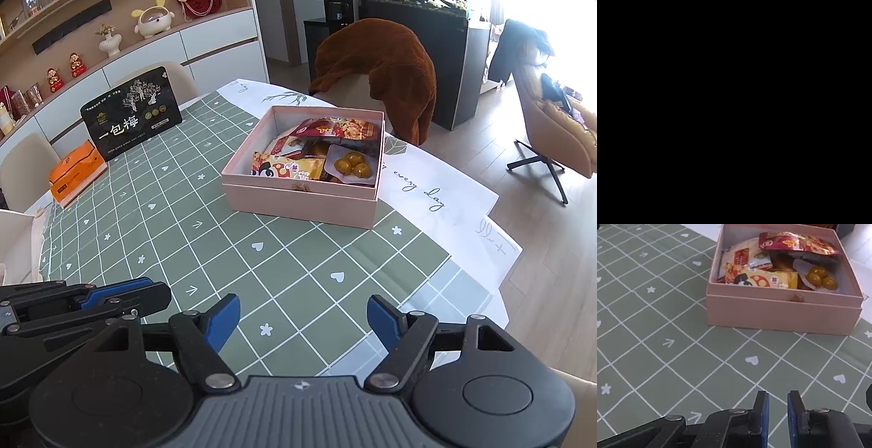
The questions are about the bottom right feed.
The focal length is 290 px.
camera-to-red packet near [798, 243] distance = 43.4 cm
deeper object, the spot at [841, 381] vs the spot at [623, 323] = the spot at [623, 323]
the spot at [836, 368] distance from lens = 35.6 cm
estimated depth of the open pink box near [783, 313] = 37.4 cm
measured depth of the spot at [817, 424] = 10.0 cm
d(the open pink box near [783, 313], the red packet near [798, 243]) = 13.5 cm
